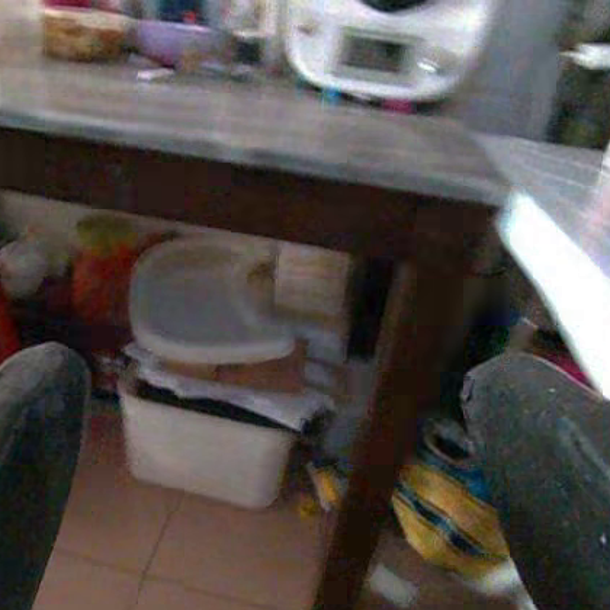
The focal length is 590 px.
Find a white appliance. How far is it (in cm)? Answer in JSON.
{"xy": [387, 50], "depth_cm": 81.4}
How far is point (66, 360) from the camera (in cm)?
9.0
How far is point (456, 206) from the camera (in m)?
0.526
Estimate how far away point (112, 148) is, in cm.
56.2
